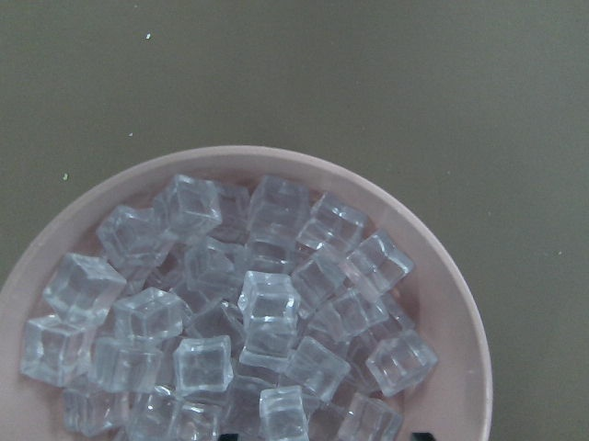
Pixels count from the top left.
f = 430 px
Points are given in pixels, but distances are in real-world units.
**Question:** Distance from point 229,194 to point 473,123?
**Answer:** Best guess: 164 millimetres.

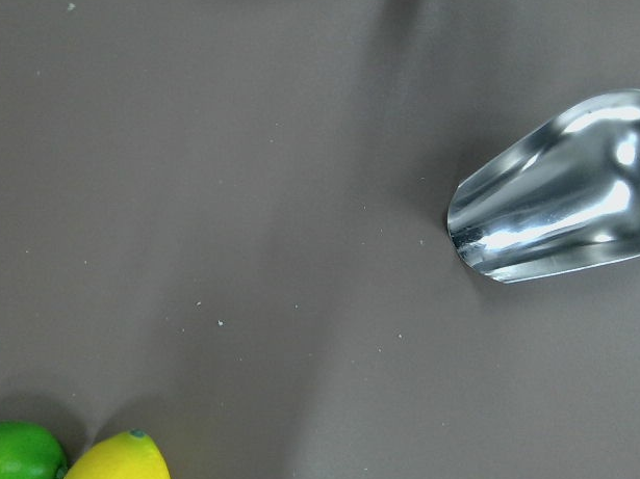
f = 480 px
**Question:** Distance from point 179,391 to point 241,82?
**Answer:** Best guess: 213 millimetres.

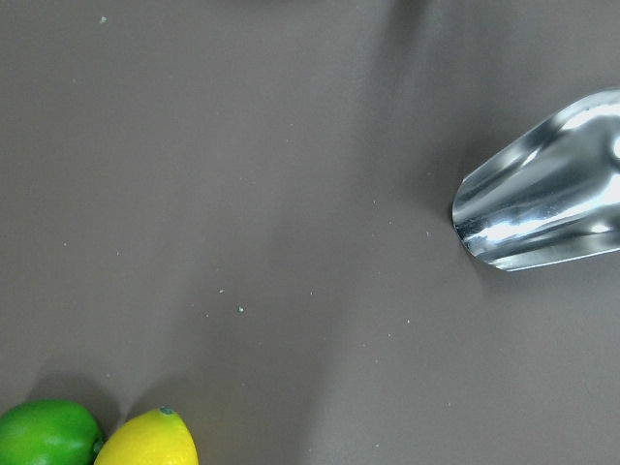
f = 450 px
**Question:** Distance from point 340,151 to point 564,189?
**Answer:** Best guess: 154 millimetres.

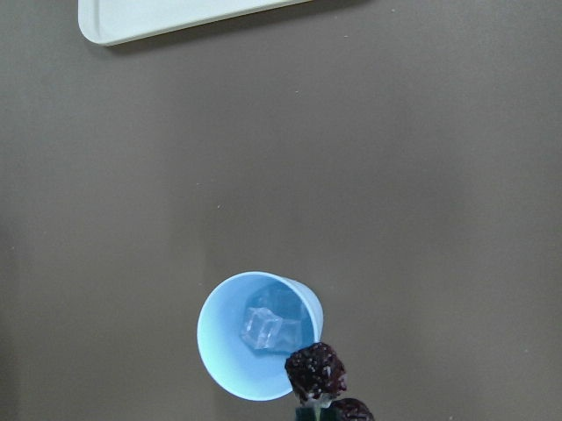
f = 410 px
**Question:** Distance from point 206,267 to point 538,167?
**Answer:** Best guess: 267 millimetres.

